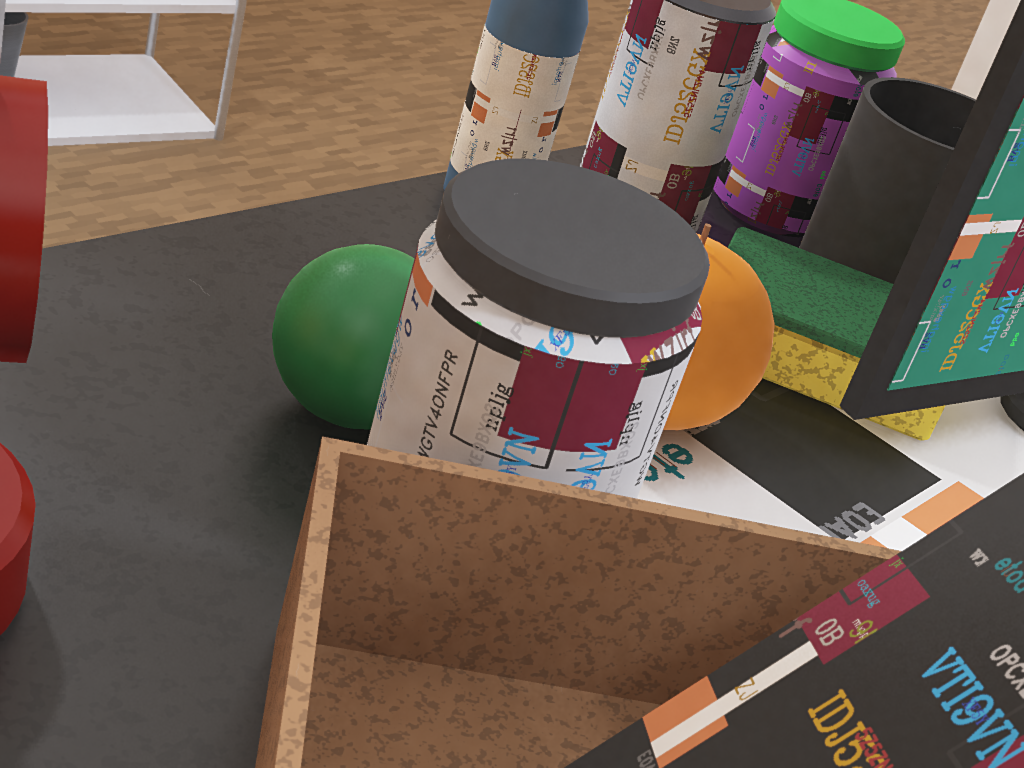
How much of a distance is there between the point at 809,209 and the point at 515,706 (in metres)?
0.405

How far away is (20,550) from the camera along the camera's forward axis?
0.438 m

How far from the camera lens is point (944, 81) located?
10.122ft

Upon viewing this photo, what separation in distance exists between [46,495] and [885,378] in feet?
0.894

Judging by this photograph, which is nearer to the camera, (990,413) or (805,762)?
(805,762)

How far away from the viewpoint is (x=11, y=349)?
38.8cm

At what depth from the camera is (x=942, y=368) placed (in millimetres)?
521

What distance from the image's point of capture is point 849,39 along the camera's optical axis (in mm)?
756

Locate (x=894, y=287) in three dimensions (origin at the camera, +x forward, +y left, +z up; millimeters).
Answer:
(493, -120, 30)

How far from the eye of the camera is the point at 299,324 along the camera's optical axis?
542 mm

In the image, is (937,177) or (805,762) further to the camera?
(937,177)

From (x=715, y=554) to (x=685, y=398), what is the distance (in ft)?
0.451

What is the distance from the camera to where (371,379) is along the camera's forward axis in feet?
1.770

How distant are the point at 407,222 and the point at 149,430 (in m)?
0.212

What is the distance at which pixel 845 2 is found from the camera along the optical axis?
80.4 cm

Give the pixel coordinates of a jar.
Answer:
[544,327]

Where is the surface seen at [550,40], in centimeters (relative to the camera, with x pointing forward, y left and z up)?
(70.0, -1.7, 15.3)

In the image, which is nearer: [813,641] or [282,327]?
[813,641]
